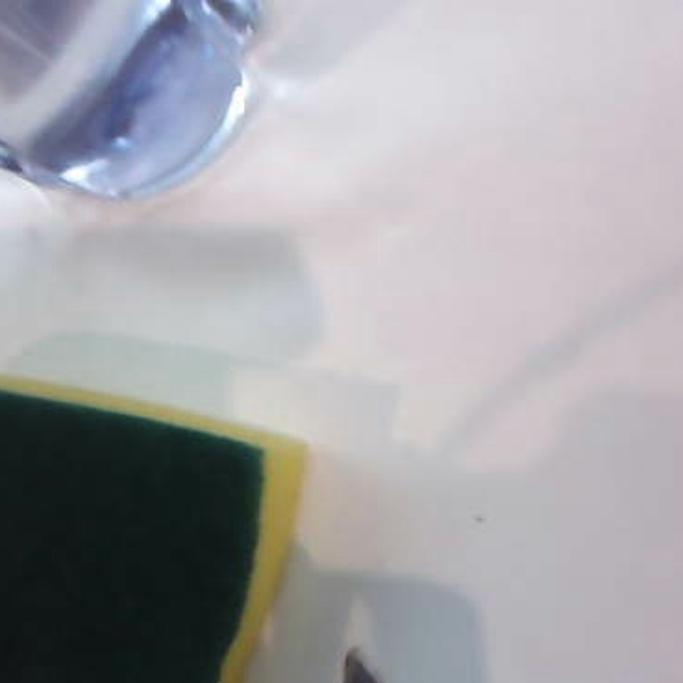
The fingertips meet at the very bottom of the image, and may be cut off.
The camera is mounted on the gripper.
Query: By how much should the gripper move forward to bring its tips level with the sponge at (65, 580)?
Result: Something like 0.031 m.
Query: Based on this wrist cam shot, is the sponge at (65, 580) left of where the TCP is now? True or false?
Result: True.
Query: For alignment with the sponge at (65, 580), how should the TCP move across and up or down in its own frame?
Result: It's 0.019 m left and 0.020 m down.
